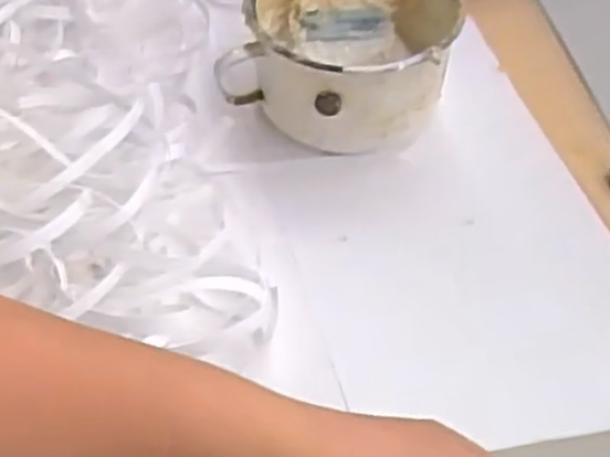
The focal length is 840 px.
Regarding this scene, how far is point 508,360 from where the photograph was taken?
1.763ft

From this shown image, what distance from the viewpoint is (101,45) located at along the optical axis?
0.65m

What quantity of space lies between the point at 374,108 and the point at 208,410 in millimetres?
334

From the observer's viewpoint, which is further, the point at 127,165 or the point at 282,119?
the point at 282,119

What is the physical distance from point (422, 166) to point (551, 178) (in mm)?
84

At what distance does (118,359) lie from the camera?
279 millimetres

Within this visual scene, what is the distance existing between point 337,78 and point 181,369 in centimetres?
31.0

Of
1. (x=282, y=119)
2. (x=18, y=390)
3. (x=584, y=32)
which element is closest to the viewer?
(x=18, y=390)

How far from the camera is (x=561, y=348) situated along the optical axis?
0.53 meters

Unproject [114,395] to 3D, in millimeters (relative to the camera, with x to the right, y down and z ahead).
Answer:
(-62, 54, 272)

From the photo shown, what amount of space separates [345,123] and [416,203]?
0.07 meters

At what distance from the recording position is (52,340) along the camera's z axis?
0.27 metres

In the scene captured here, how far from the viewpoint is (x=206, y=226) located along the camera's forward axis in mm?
534

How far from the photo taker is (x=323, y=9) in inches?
24.37

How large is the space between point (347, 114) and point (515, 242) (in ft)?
0.45

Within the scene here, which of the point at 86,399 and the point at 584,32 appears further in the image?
the point at 584,32

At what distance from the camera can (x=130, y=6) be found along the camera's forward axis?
28.01 inches

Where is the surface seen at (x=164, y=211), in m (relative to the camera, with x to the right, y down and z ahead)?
(-0.087, -0.010, 0.514)

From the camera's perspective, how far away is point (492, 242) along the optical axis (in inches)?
22.50

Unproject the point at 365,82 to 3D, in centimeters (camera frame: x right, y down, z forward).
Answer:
(3.9, -9.5, 54.9)

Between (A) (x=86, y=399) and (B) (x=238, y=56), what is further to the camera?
(B) (x=238, y=56)

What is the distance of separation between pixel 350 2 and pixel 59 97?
0.754 ft

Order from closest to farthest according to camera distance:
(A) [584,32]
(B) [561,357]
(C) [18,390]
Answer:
(C) [18,390], (B) [561,357], (A) [584,32]
